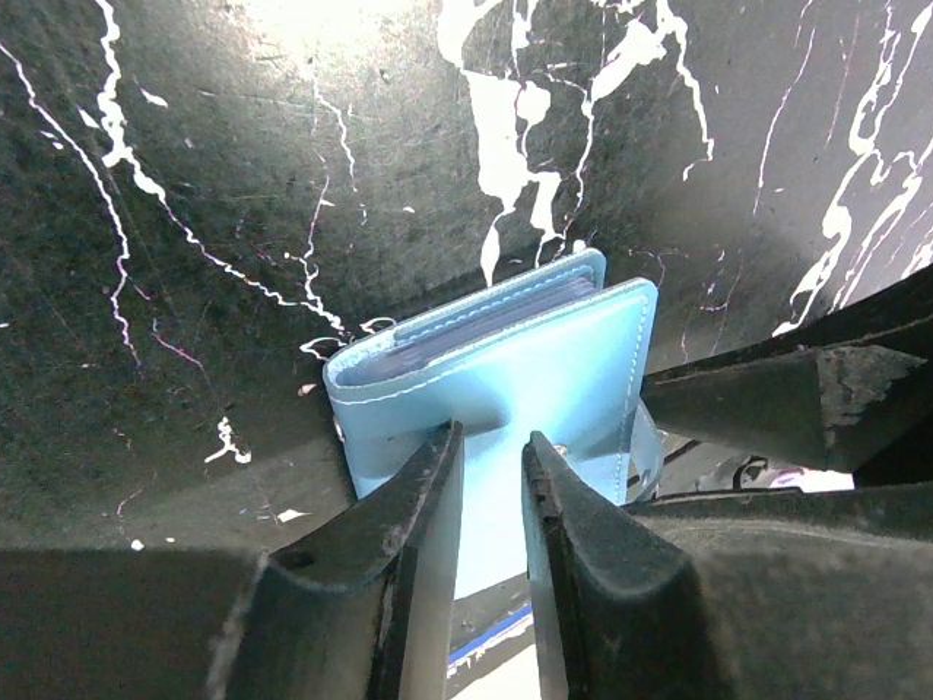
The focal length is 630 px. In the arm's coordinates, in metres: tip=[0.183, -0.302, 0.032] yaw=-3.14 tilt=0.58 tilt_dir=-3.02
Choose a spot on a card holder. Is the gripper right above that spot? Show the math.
Card holder: pixel (519, 361)
Where the gripper would land: (483, 427)
Gap right in the image ≈ 0.009 m
Gap up in the image ≈ 0.018 m
Image right, in the arm's axes = (cos(yaw), sin(yaw)) = (cos(-3.14), sin(-3.14)) = (-1.000, -0.002)
Image up, in the arm's axes = (-sin(yaw), cos(yaw)) = (0.002, -1.000)
Move = gap right × image right + gap up × image up = 0.009 × (-1.000, -0.002) + 0.018 × (0.002, -1.000) = (-0.009, -0.018) m
New position = tip + move = (0.183, -0.302) + (-0.009, -0.018) = (0.174, -0.320) m
Distance to move = √((-0.009)² + (-0.018)²) = 0.02012 m
Lined up (within 0.02 m)? 0.02012 ≥ 0.02, so no
